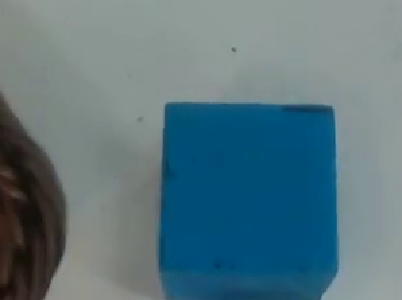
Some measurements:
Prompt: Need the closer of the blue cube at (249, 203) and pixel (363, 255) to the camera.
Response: the blue cube at (249, 203)

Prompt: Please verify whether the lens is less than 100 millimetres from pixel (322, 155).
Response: nope

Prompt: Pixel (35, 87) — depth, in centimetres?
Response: ~29.3 centimetres

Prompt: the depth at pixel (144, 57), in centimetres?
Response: ~29.6 centimetres

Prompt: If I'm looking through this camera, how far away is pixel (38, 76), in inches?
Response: ~11.6 inches

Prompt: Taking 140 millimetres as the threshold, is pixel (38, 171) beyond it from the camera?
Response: yep

